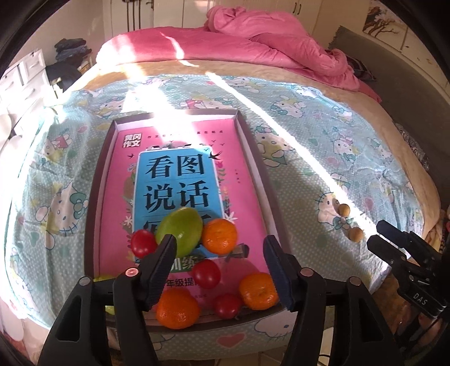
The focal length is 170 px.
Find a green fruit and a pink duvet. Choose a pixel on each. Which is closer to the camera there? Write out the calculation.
Green fruit: pixel (185, 223), depth ≈ 15.6 cm
Pink duvet: pixel (250, 46), depth ≈ 53.6 cm
Comparison: 15.6 < 53.6
Closer: green fruit
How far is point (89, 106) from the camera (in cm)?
29.9
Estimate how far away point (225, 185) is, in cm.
23.0
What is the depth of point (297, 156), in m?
0.29
